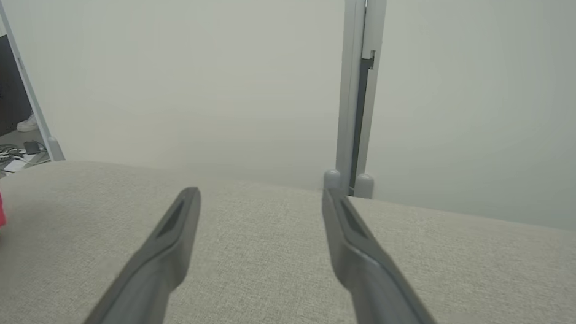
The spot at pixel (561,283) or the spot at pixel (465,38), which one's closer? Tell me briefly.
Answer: The spot at pixel (561,283), it seems.
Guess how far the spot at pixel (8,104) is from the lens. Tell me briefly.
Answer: Roughly 1724 mm from the viewpoint.
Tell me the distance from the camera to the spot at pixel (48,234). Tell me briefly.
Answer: Somewhere near 312 mm.
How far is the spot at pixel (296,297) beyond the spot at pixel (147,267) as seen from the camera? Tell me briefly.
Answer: About 173 mm further away.
